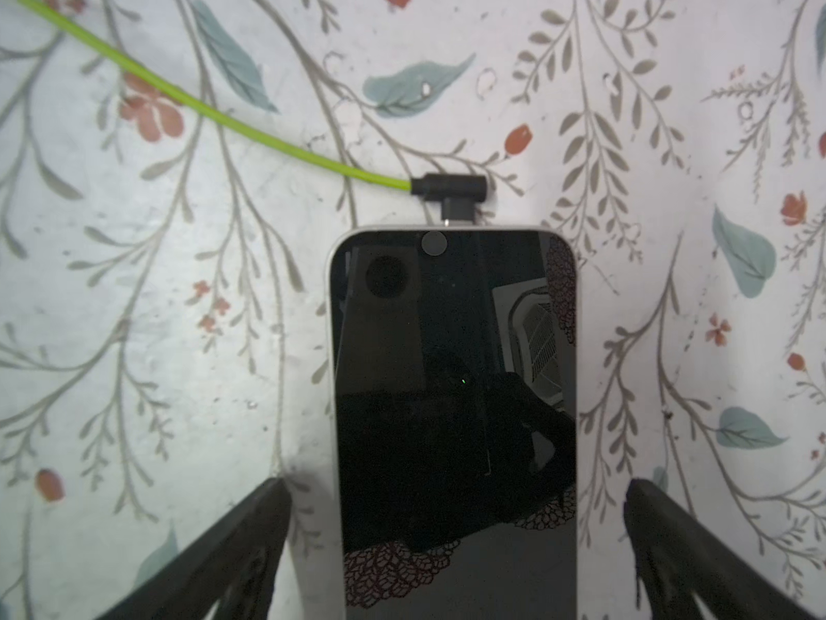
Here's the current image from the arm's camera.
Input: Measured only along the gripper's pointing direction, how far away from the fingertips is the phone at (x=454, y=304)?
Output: Along the gripper's pointing direction, the phone at (x=454, y=304) lies ahead of the fingertips by 2.7 centimeters.
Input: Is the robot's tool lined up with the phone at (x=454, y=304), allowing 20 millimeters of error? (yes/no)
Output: No
